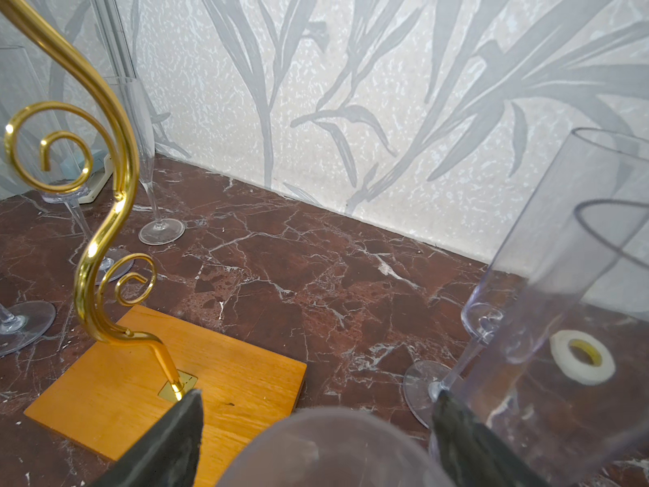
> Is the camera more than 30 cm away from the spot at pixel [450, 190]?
yes
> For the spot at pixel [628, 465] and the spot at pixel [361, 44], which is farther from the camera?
the spot at pixel [361, 44]
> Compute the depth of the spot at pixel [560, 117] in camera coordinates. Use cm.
37.4 cm
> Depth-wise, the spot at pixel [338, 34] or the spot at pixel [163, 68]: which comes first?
the spot at pixel [338, 34]
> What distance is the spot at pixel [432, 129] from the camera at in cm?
44.4 cm
